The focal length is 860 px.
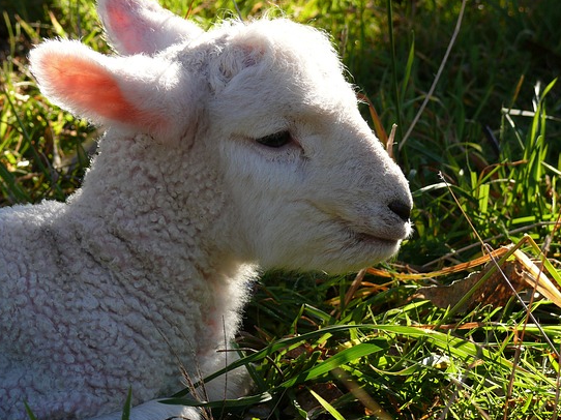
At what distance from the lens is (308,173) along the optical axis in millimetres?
2703

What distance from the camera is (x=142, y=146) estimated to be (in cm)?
279

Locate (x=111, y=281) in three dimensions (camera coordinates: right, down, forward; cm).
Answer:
(-56, 24, 282)

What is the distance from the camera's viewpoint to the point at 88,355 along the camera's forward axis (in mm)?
2699

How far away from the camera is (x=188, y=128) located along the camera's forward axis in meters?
2.74

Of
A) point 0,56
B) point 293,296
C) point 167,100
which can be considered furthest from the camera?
point 0,56

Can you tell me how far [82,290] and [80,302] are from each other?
0.16 ft

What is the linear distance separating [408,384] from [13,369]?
4.39 ft

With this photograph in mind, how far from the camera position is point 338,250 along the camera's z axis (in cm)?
279

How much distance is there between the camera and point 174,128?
8.83ft

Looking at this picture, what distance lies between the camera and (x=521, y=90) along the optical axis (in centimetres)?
518

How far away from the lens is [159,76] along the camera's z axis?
104 inches

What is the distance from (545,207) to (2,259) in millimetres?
2429

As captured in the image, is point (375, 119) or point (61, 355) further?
point (375, 119)

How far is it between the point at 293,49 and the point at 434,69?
8.75 feet

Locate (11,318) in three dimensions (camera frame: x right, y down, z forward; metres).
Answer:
(-0.85, 0.34, 2.69)

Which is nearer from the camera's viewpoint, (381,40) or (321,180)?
(321,180)

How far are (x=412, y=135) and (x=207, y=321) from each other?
1.98 meters

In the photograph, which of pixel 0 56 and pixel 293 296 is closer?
pixel 293 296

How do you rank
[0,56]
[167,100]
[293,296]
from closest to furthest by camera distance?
[167,100] → [293,296] → [0,56]

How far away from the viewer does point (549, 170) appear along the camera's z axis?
4284mm

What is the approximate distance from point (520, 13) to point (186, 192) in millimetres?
3518

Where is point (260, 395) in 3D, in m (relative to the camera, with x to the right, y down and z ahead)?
(-0.07, 0.63, 2.91)
